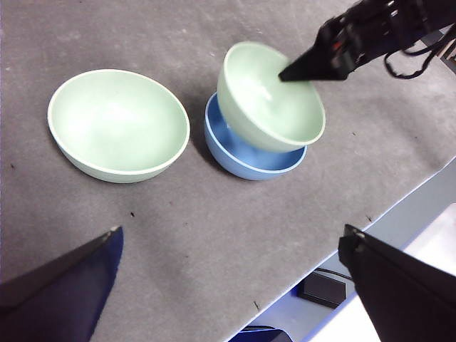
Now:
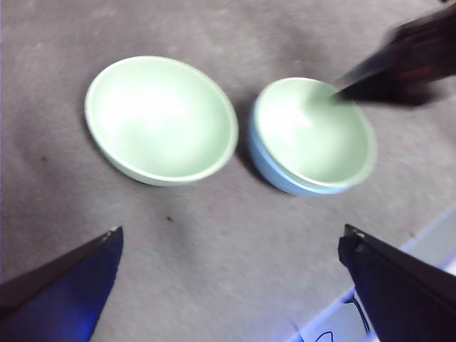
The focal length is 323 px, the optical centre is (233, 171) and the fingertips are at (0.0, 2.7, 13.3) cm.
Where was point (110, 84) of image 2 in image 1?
[70, 96]
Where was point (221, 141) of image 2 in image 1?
[177, 138]
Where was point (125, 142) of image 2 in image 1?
[89, 147]
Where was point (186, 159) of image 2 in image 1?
[146, 156]
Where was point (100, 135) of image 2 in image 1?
[63, 142]
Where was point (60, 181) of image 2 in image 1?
[27, 185]
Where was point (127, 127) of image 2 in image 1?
[91, 134]
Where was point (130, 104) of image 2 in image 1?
[92, 114]
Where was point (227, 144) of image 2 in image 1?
[184, 139]
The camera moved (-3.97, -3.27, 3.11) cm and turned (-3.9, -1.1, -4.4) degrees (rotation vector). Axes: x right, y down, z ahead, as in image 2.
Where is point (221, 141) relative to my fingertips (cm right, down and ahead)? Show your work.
In image 1: (177, 138)
Lens distortion: small
With the camera's turn undone = (177, 138) rotated by (3.9, 1.1, 4.4) degrees = (186, 112)
Parallax in x = 186 - 221 = -35 px
Pixels from centre = 186 - 233 = -47 px
Depth = (focal length * move right - pixels from centre * move ahead) / parallax = (323 * (-3.97) - (-47) * 3.11) / (-35) = (-1282.31 - (-146.17)) / (-35) = -1136.14 / (-35) = 32.5 cm
Right of the camera = (x - centre x) * depth / focal length = (221 - 233) * 32.5 / 323 = -1.2 cm
Down from the camera = (y - centre y) * depth / focal length = (141 - 171) * 32.5 / 323 = -3.0 cm
From the fingertips = (right, down, depth) - fingertips = (-1.2, -3.0, 32.5) - (0.0, 2.7, 13.3) = (-1.2, -5.7, 19.2) cm
Between the fingers? no
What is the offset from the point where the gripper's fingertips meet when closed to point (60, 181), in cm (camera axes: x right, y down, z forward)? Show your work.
In image 1: (27, 185)
Lens distortion: small
With the camera's turn undone = (27, 185) rotated by (3.9, 1.1, 4.4) degrees = (36, 148)
Parallax in y = 148 - 181 = -33 px
Pixels from centre = 148 - 171 = -23 px
Depth = (focal length * move down - pixels from centre * move ahead) / parallax = (323 * (-3.27) - (-23) * 3.11) / (-33) = (-1056.21 - (-71.53)) / (-33) = -984.68 / (-33) = 29.8 cm
Right of the camera = (x - centre x) * depth / focal length = (60 - 233) * 29.8 / 323 = -16.0 cm
Down from the camera = (y - centre y) * depth / focal length = (181 - 171) * 29.8 / 323 = 0.9 cm
From the fingertips = (right, down, depth) - fingertips = (-16.0, 0.9, 29.8) - (0.0, 2.7, 13.3) = (-16.0, -1.8, 16.5) cm
Between the fingers? no
